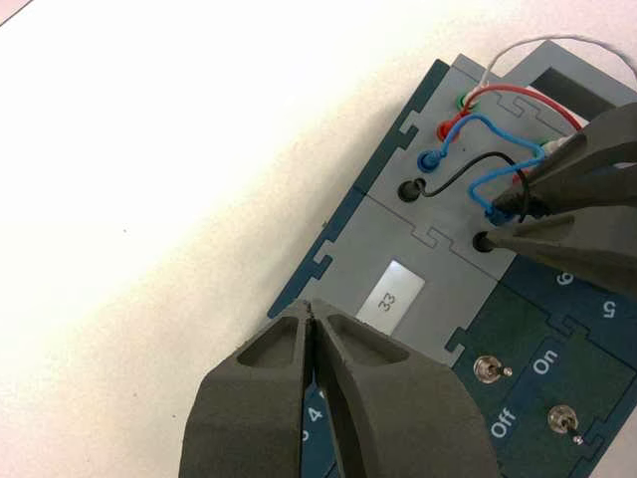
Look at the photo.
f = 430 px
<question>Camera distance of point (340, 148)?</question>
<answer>Around 376 mm.</answer>
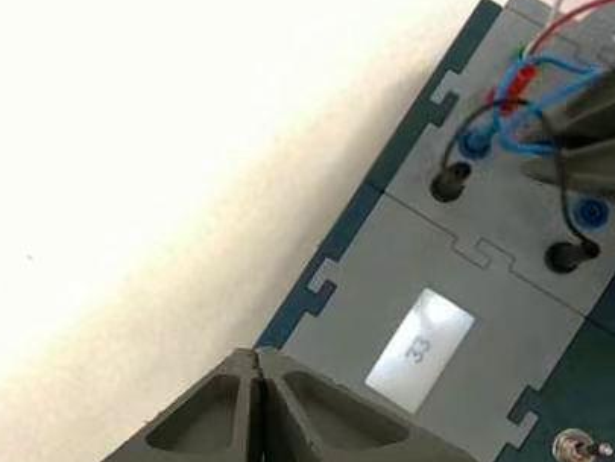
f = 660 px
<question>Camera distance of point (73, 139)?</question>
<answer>Around 393 mm.</answer>
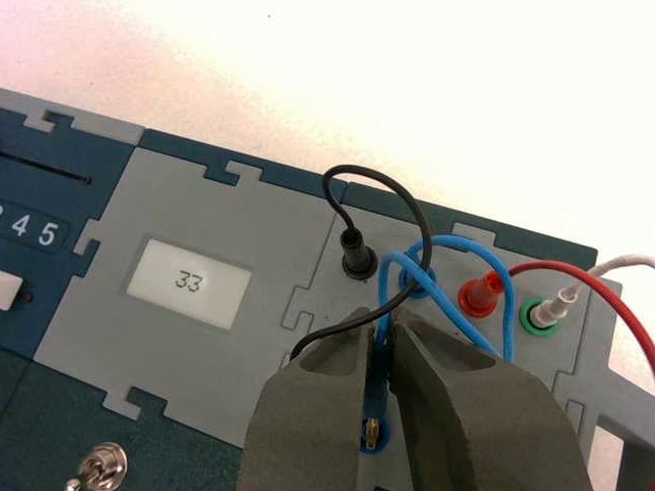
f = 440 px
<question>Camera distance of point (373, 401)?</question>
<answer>Around 145 mm.</answer>
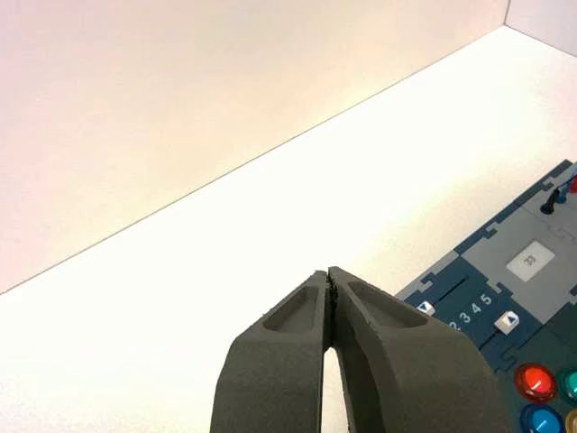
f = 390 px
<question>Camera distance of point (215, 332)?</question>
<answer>Around 501 mm.</answer>
